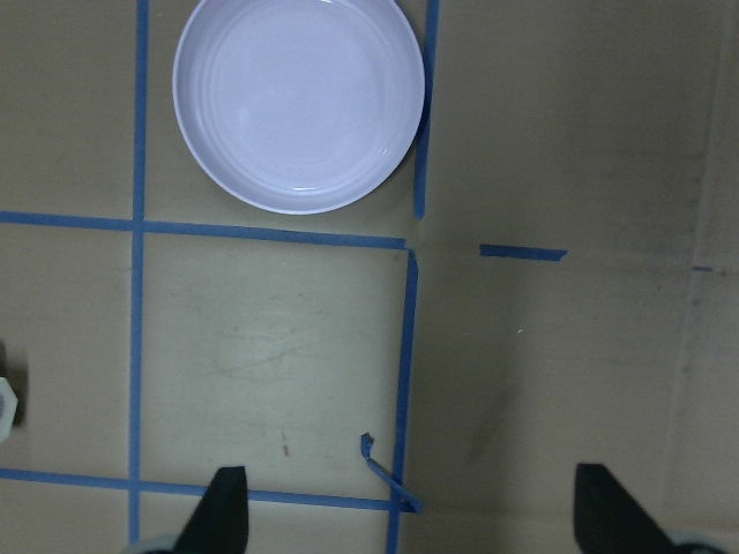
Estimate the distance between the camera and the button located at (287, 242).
no button in view
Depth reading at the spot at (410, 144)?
42.5 cm
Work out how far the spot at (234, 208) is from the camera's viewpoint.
46.0 cm
